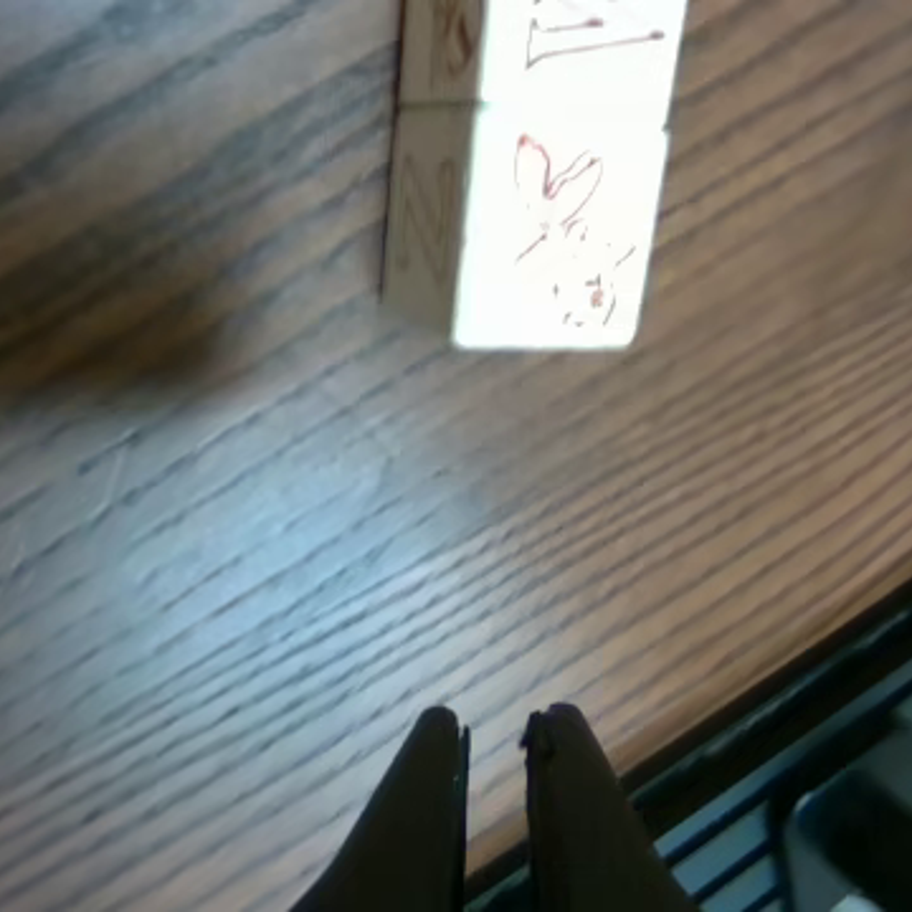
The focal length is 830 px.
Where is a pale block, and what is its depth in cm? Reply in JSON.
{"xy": [523, 191], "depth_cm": 10.6}
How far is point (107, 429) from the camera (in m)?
0.122
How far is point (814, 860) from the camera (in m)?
0.201
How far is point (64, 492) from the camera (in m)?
0.122
